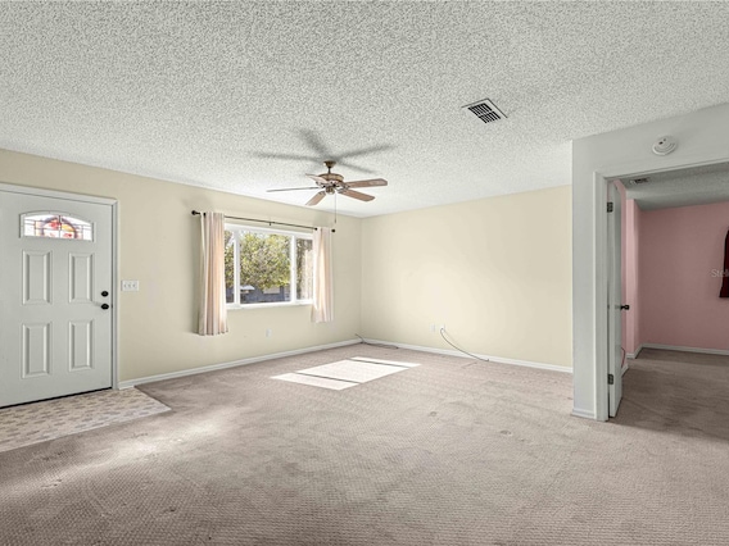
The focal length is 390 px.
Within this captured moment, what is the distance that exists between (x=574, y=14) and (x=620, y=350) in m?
3.13

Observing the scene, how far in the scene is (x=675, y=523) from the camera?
6.66 ft

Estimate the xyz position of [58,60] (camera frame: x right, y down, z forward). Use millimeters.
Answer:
(-1766, -1223, 2184)

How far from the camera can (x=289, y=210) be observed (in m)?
6.23

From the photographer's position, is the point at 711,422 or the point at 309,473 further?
the point at 711,422

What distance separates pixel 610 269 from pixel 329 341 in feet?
14.9

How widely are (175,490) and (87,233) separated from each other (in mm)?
3127

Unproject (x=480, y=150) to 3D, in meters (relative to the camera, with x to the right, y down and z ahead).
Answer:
(1.12, -1.18, 3.87)

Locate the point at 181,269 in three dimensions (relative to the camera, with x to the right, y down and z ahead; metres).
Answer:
(-2.34, -0.04, 4.91)

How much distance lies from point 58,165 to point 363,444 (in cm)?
406

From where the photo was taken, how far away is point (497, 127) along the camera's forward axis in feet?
10.8

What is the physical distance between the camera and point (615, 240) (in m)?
3.68

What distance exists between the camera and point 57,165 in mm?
3893

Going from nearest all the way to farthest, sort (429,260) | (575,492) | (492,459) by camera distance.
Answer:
(575,492) < (492,459) < (429,260)

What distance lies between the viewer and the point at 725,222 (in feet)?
21.2

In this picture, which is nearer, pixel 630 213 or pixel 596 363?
pixel 596 363

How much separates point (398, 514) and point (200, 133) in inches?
125

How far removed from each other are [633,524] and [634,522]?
1.2 inches

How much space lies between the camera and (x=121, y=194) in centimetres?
434

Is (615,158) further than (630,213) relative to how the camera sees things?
No

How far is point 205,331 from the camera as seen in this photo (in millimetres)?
4943

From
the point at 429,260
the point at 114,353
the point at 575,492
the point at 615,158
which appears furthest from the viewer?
the point at 429,260

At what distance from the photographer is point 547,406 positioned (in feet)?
12.4
